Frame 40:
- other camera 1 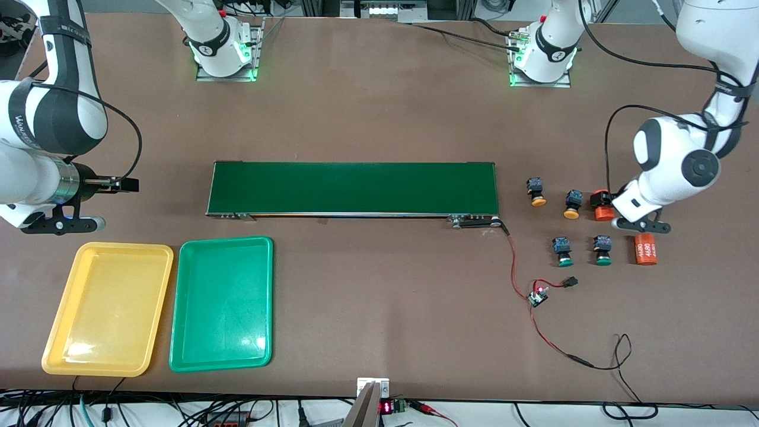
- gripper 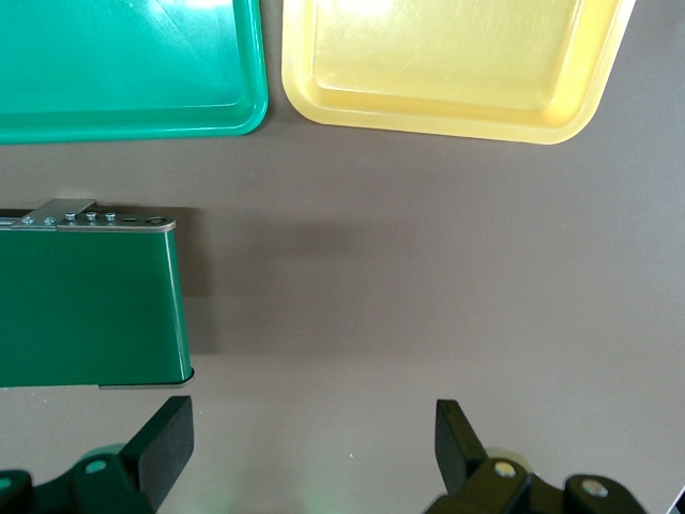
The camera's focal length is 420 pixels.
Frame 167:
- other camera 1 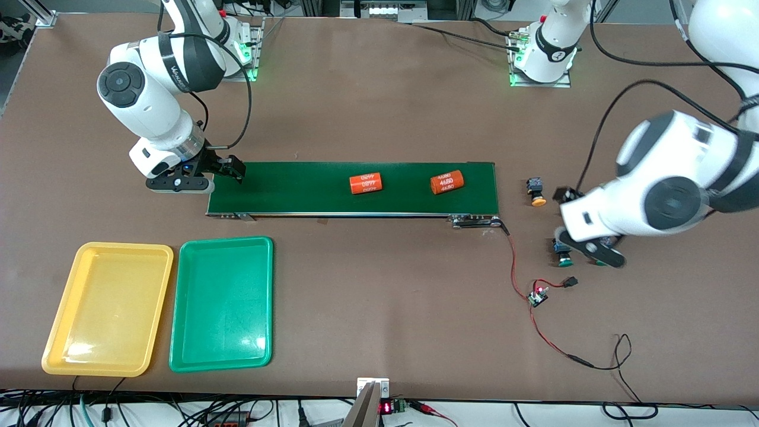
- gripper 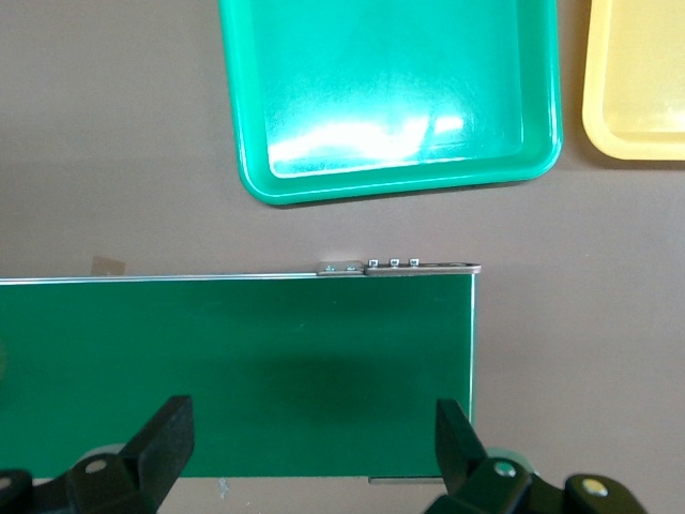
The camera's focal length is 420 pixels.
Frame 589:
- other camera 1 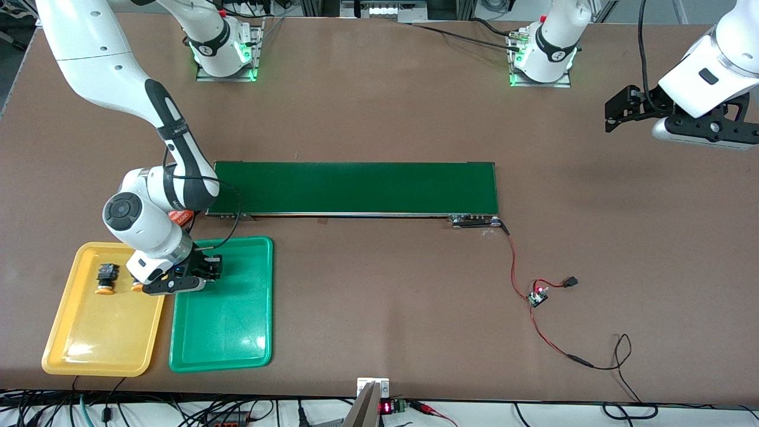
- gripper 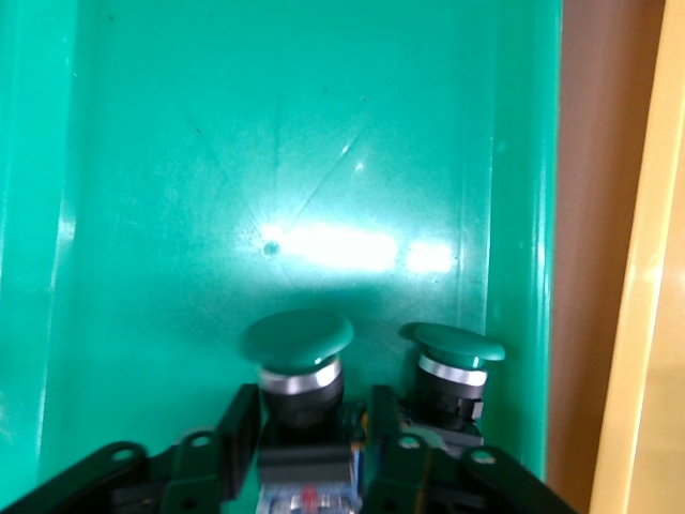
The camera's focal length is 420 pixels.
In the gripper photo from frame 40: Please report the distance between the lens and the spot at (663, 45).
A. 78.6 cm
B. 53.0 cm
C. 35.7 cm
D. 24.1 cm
C.
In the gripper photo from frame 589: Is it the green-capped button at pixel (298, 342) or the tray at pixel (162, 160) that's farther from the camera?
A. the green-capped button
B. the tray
B.
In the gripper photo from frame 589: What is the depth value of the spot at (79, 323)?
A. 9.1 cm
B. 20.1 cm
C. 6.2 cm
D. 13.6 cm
B.
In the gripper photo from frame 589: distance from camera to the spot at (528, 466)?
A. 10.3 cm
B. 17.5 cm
B.
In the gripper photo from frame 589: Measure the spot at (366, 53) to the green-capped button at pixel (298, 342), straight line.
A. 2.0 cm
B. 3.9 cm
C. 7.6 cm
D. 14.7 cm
D.
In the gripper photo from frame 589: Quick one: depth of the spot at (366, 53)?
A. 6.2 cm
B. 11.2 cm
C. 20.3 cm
C.
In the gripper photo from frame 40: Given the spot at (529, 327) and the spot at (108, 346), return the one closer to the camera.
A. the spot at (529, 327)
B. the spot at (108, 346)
B.
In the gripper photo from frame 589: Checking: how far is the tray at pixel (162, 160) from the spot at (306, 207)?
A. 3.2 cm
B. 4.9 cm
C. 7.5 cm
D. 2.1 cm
C.
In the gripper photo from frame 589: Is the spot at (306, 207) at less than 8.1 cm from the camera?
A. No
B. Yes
A.
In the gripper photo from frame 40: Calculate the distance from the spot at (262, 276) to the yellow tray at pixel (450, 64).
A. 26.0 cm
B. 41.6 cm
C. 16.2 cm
A.
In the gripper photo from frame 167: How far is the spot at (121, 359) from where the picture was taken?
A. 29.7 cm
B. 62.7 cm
A.
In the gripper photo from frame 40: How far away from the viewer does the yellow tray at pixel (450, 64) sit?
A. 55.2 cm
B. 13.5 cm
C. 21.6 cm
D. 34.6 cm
D.
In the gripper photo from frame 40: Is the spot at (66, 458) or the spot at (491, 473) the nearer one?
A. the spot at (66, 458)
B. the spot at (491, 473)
B.
